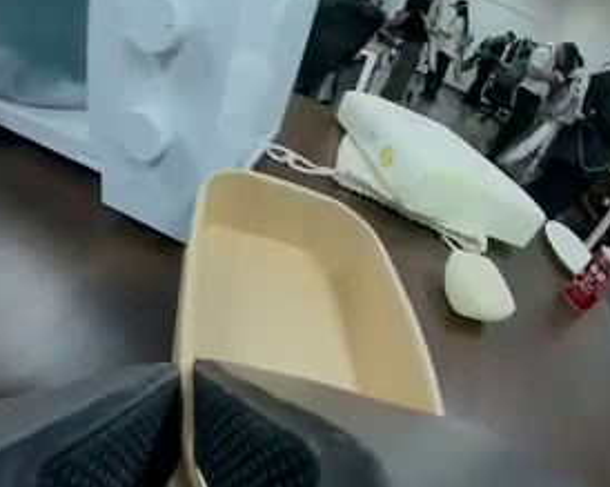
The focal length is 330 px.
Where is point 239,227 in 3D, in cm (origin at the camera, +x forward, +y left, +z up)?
(19.0, 3.7, 0.9)

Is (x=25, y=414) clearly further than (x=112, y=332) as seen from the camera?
No

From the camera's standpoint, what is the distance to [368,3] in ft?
4.58

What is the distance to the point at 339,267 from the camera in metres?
0.21

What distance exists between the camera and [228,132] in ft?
0.74

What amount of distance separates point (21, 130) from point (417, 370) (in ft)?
1.36

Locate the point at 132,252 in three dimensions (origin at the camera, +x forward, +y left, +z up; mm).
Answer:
(253, 140, -10)

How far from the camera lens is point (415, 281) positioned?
38.2 centimetres

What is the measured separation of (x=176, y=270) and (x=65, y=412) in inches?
8.09

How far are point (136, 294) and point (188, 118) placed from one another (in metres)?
0.14

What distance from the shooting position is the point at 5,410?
0.06 meters

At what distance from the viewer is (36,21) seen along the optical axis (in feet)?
1.15

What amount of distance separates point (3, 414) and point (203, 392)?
2.37 inches

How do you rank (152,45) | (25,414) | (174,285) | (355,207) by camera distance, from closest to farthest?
(25,414) → (152,45) → (174,285) → (355,207)

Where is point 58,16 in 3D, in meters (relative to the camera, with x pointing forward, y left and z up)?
(0.378, 0.388, 0.383)

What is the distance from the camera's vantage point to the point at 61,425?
0.194ft

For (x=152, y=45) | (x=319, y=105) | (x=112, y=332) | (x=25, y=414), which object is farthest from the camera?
(x=319, y=105)

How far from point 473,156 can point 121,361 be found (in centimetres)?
58.1

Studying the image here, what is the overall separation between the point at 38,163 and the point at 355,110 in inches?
20.31

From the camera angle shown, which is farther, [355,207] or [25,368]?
[355,207]

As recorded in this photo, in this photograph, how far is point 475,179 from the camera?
0.44 metres

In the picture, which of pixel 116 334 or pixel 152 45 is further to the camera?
pixel 116 334

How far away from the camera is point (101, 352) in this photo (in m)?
0.19
